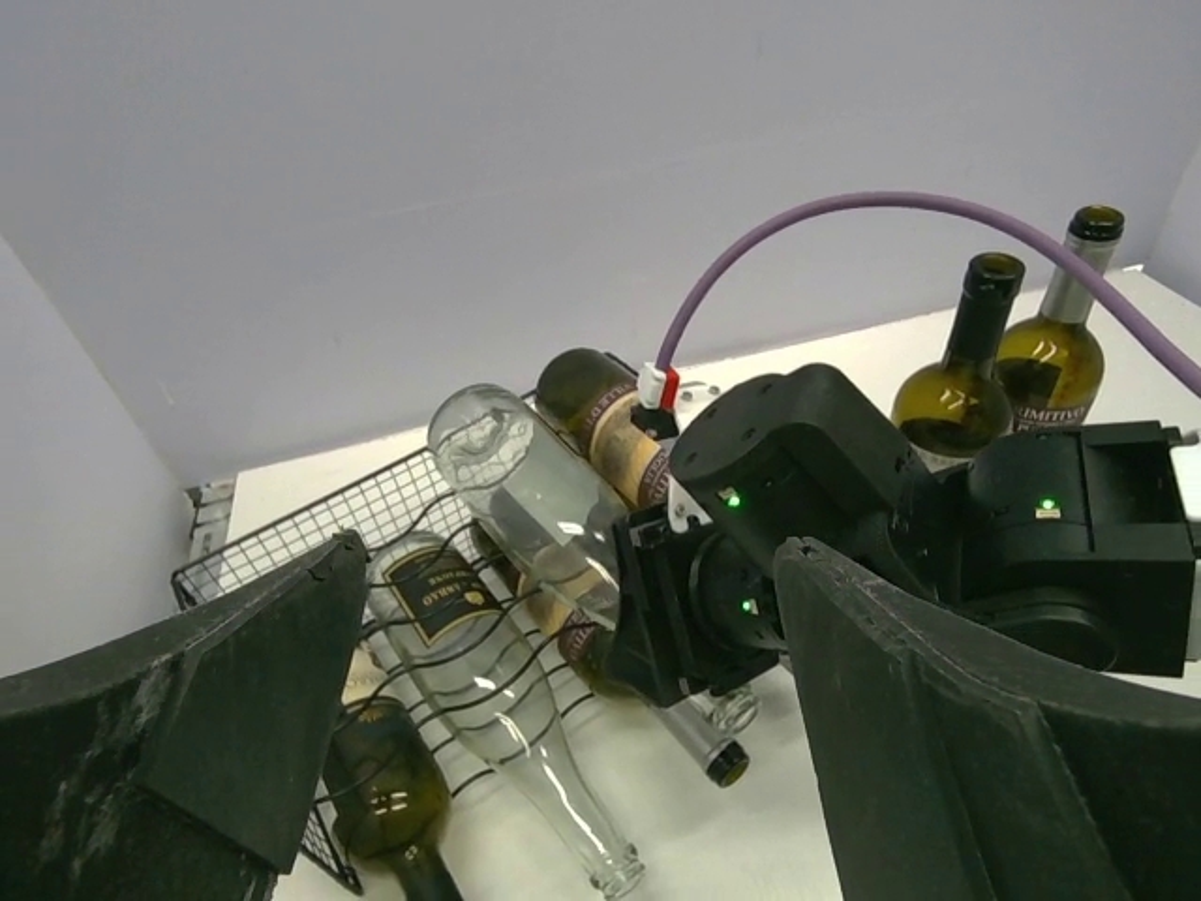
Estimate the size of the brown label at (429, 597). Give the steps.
True span ≈ 5.8 cm
Edge pixels: (406, 612), (473, 571)
Span in pixels = √((473 - 406)² + (612 - 571)²) = 79 px
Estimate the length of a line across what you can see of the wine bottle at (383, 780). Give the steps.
True span ≈ 6.8 cm
Edge pixels: (328, 791), (439, 769)
Span in pixels = √((439 - 328)² + (791 - 769)²) = 113 px
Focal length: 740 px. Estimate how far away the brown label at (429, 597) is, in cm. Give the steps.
Distance = focal length × true span / span in pixels = 740 × 5.8 / 79 = 54.3 cm
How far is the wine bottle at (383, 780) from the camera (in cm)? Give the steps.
Distance = focal length × true span / span in pixels = 740 × 6.8 / 113 = 44.5 cm
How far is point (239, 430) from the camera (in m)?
0.775
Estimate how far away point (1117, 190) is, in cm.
84.6
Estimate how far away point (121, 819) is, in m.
0.074
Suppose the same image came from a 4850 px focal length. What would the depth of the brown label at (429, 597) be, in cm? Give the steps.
Distance = focal length × true span / span in pixels = 4850 × 5.8 / 79 = 356.1 cm
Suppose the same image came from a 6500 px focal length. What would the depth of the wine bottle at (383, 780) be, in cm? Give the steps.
Distance = focal length × true span / span in pixels = 6500 × 6.8 / 113 = 391.2 cm
